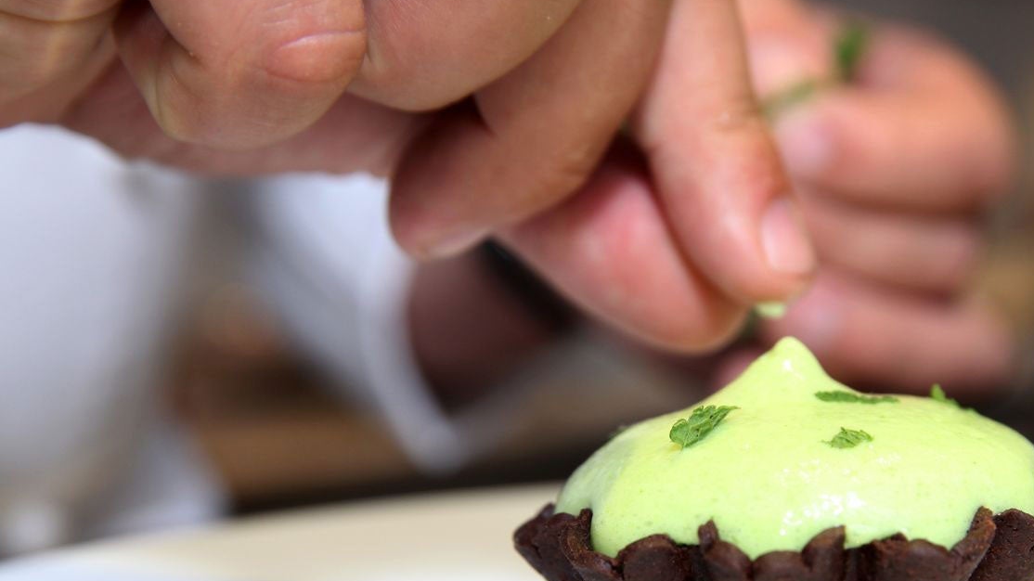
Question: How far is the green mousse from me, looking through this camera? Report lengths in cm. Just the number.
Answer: 23.0

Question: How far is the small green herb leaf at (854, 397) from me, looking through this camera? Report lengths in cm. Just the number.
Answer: 25.0

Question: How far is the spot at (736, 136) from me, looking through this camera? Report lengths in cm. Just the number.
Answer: 27.9

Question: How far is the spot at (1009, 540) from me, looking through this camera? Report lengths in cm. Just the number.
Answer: 23.5

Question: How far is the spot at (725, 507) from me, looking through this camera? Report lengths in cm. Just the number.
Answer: 22.9

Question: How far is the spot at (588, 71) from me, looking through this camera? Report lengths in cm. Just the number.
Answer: 25.4

